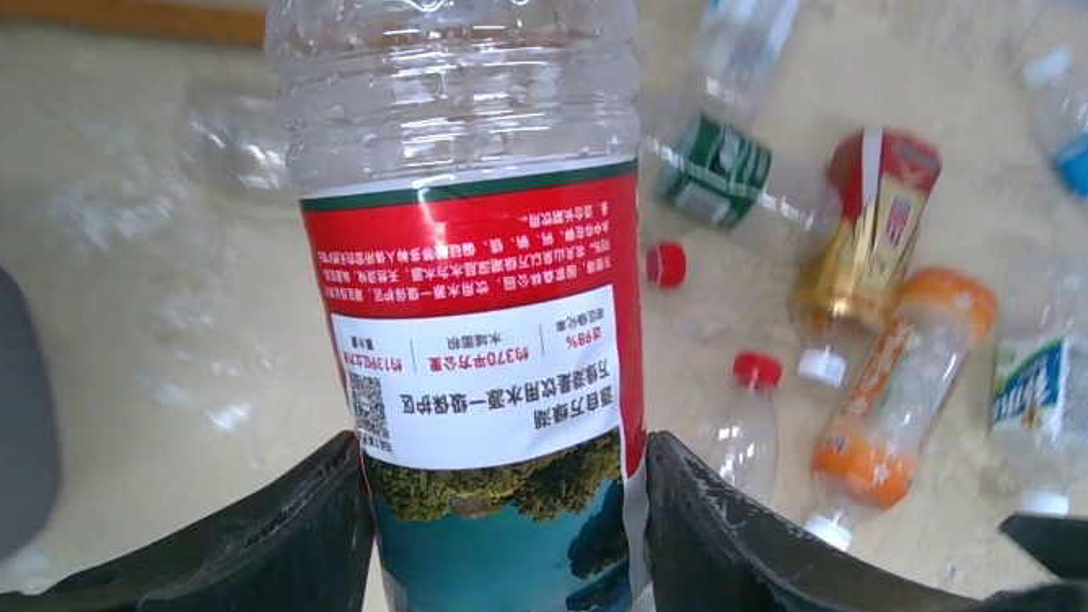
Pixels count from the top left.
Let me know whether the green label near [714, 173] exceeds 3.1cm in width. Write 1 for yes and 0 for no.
1

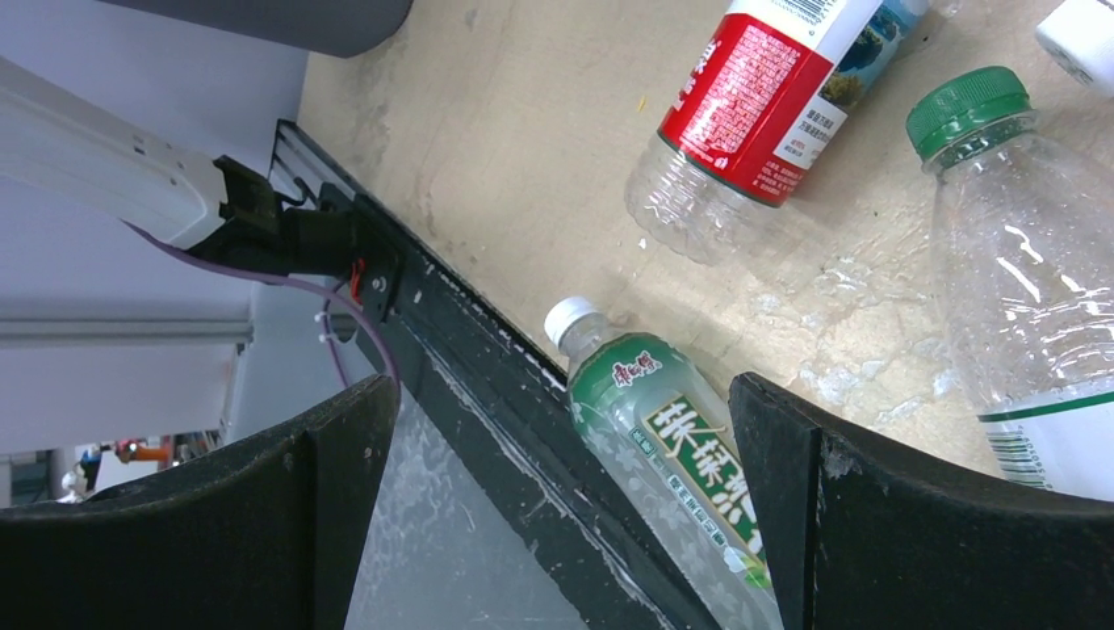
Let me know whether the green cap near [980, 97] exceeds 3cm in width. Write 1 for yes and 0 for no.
0

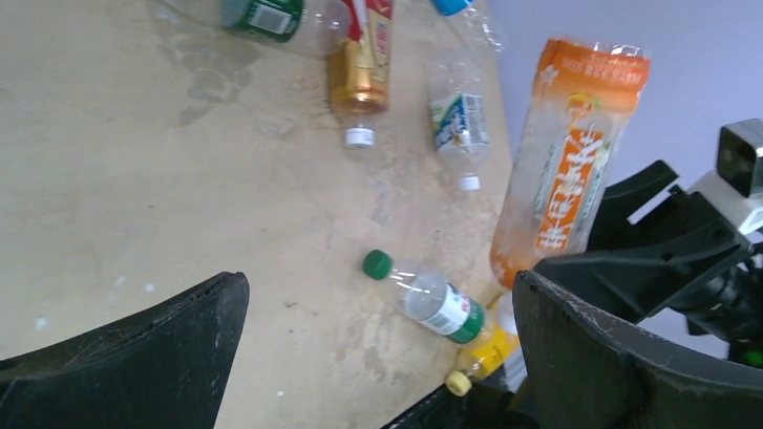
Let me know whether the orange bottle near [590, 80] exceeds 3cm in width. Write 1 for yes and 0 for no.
1

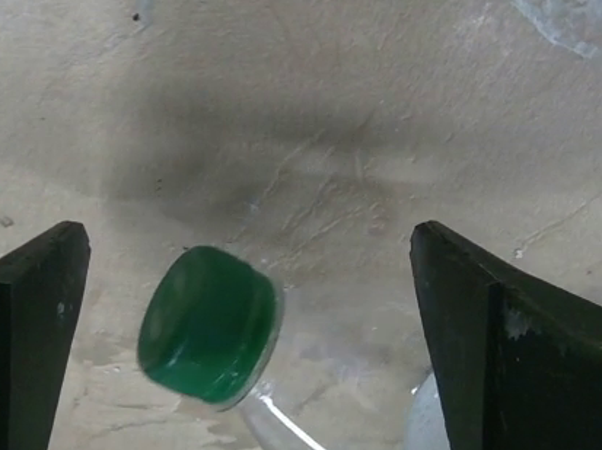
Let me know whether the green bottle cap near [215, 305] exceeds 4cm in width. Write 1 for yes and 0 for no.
0

